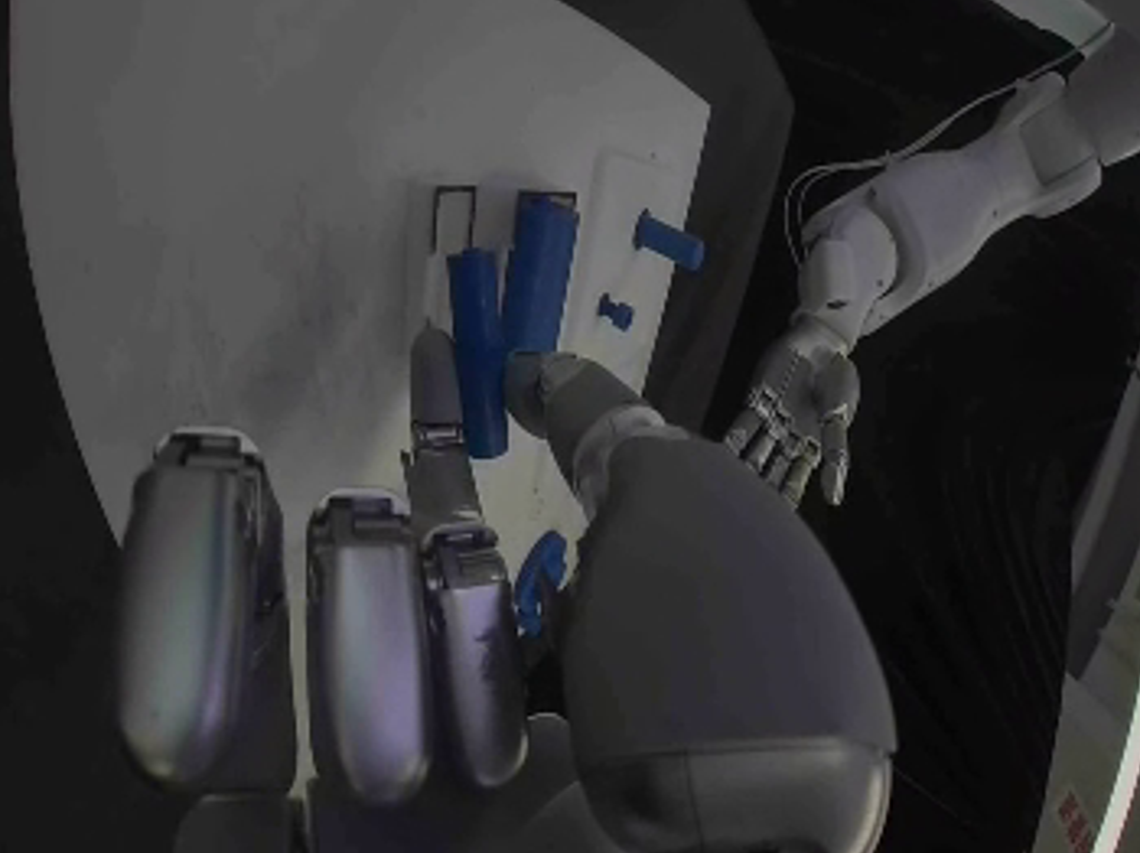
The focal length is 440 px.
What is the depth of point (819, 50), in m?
0.91
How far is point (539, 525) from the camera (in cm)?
34.8
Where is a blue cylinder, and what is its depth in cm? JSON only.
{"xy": [542, 226], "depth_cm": 16.8}
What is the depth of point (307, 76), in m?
0.10
